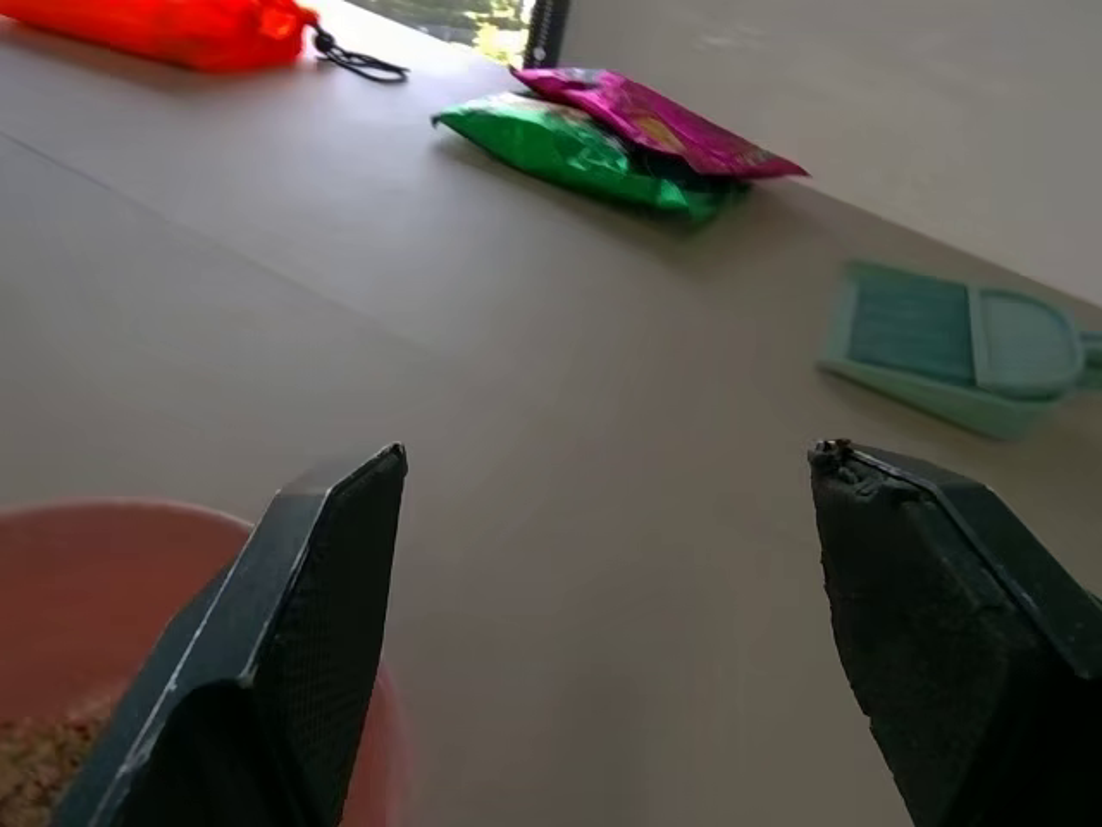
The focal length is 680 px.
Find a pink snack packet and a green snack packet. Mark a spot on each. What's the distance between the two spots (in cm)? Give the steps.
Pink snack packet: pixel (632, 111), depth: about 48.4 cm
Green snack packet: pixel (553, 142), depth: about 43.1 cm
Offset across the image: about 7.2 cm
Depth offset = 48.4 - 43.1 = 5.3 cm
Straight-line distance = sqrt(offset across the image^2 + depth offset^2) = sqrt(7.2^2 + 5.3^2) = 8.9 cm
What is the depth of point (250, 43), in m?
0.489
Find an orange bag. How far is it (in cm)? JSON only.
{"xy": [209, 35], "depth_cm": 45.7}
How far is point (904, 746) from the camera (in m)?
0.073
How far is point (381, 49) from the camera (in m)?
0.592
